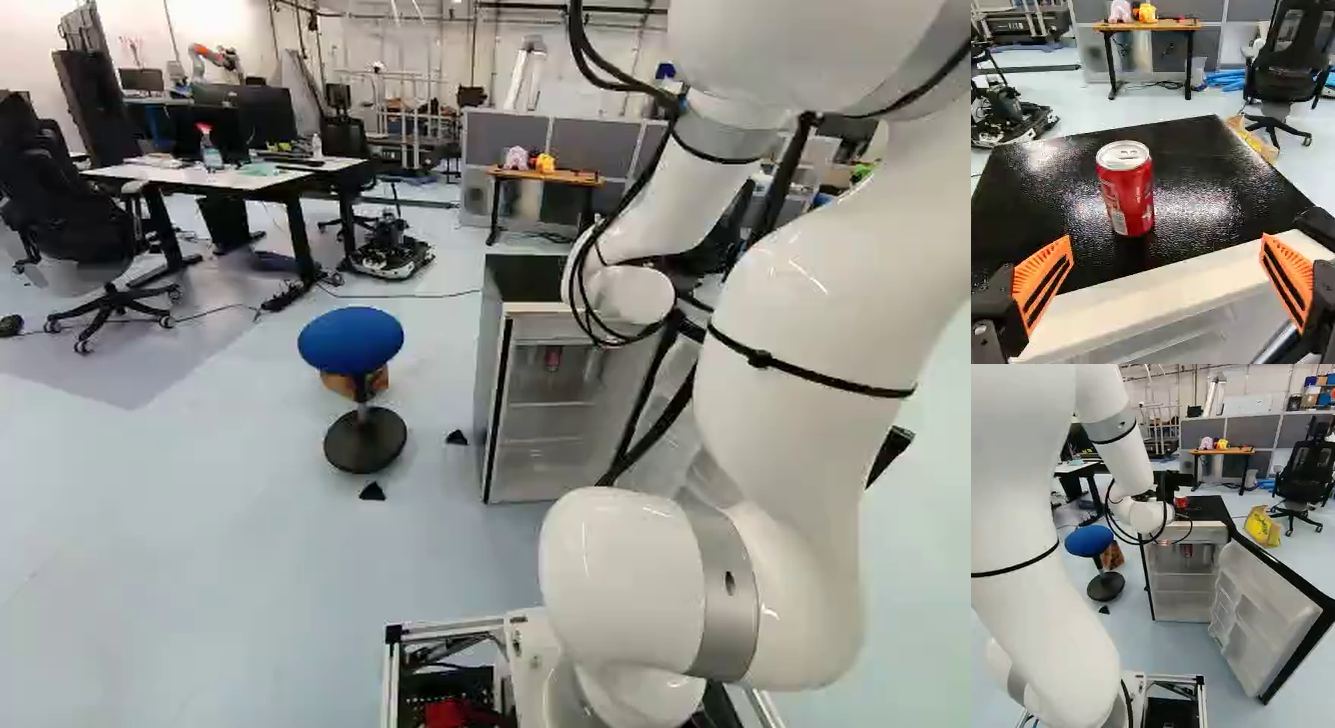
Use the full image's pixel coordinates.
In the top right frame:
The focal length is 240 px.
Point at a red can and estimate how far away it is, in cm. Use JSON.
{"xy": [1125, 187], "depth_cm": 24.2}
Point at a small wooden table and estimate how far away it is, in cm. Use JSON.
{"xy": [1148, 25], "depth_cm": 221.6}
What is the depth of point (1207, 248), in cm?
28.0
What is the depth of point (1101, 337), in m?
0.213
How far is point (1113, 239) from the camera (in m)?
0.290
